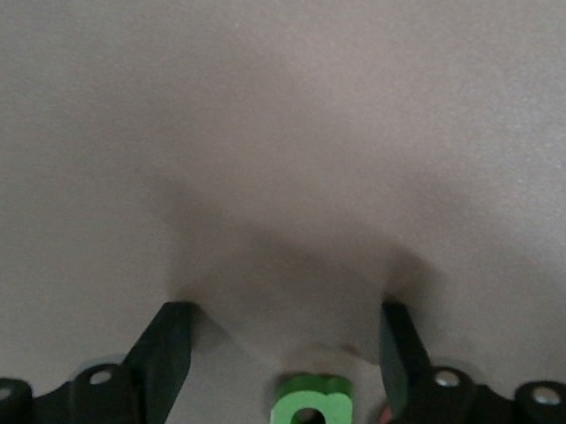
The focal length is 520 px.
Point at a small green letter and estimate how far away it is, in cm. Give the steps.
Pixel: (310, 412)
Edge pixels: (272, 417), (351, 422)
Size in pixels = sqrt((351 - 272)^2 + (422 - 417)^2) = 79 px
Actual size ≈ 2.4 cm
Distance from the camera = focal length * actual size / size in pixels = 520 * 2.4 / 79 = 15.8 cm
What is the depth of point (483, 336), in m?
0.15
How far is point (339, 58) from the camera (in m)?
0.14
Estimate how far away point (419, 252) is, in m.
0.15
